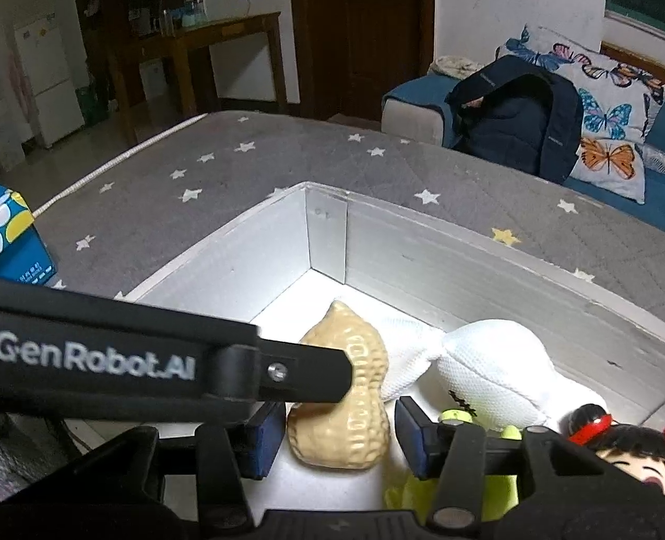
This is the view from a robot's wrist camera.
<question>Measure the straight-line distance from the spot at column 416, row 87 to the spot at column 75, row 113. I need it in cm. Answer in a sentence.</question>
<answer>Going straight from the spot at column 416, row 87 to the spot at column 75, row 113 covers 385.8 cm.</answer>
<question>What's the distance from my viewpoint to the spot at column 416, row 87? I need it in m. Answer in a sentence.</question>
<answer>In this image, the depth of the spot at column 416, row 87 is roughly 1.122 m.</answer>
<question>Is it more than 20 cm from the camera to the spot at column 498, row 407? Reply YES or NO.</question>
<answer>NO</answer>
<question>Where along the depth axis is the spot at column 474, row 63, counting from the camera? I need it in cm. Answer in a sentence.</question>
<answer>The spot at column 474, row 63 sits 126.5 cm from the camera.</answer>
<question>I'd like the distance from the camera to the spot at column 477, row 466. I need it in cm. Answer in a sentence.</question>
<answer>From where the picture was taken, the spot at column 477, row 466 is about 7.0 cm away.</answer>
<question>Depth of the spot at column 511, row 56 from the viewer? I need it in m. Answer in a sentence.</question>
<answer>In camera coordinates, the spot at column 511, row 56 has a depth of 0.867 m.</answer>
